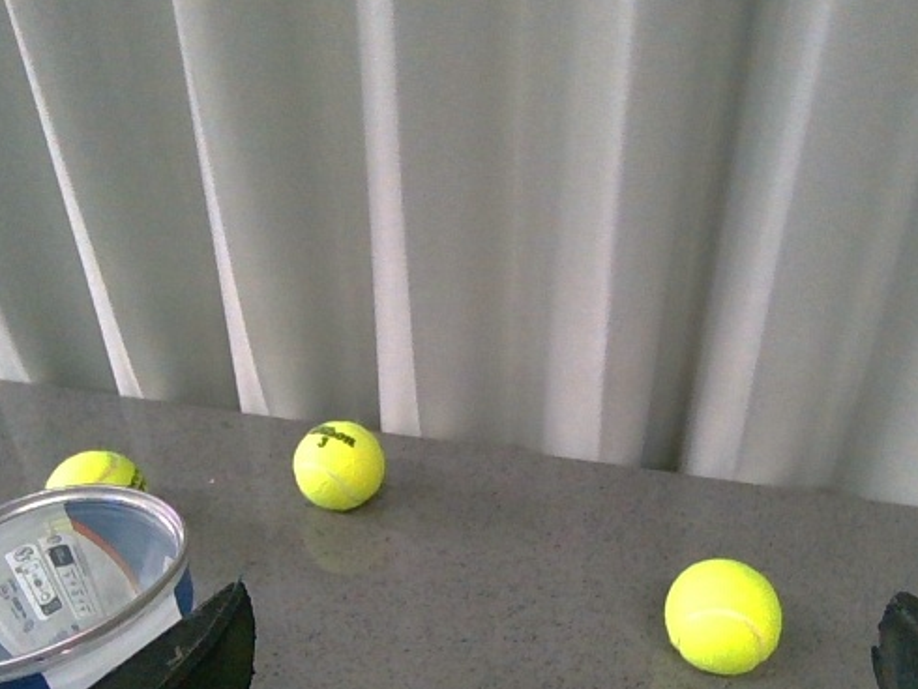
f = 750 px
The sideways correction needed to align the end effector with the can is 15.7 cm left.
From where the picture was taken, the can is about 24.3 cm away.
